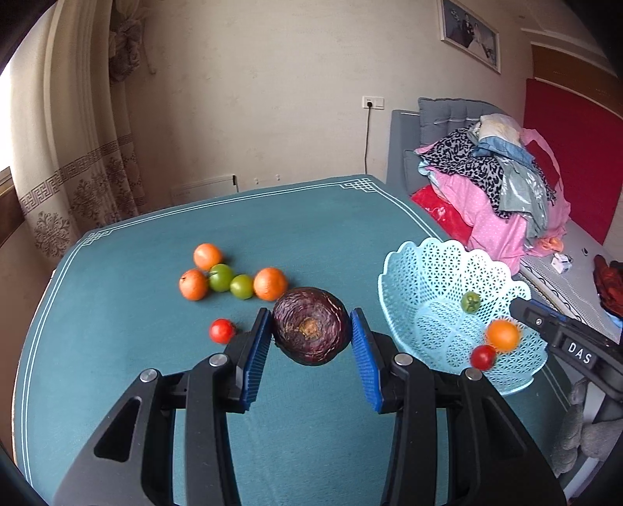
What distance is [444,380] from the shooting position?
6.9 centimetres

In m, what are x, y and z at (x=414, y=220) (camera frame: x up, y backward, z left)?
(0.065, -0.417, -0.196)

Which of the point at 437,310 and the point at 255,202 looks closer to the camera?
the point at 437,310

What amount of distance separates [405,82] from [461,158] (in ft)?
2.383

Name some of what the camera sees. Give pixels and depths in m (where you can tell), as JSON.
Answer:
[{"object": "teal table", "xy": [116, 389]}, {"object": "lone red tomato", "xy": [221, 331], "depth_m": 0.224}]

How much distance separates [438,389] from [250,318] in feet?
0.750

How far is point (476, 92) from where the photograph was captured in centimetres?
150.6

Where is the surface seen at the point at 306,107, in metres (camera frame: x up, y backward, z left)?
(0.913, -1.277, 0.020)

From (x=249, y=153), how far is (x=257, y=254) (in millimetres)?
1197

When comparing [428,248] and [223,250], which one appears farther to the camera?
[223,250]

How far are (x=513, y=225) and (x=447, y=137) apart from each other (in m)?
0.849

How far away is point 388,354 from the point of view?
0.085 metres

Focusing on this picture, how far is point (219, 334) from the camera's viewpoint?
0.223m

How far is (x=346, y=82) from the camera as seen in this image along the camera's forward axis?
1.243 metres

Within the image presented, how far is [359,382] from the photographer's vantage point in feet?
0.666

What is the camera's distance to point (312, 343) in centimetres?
10.9

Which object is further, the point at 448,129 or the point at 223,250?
the point at 448,129

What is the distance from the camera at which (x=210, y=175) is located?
1.324 metres
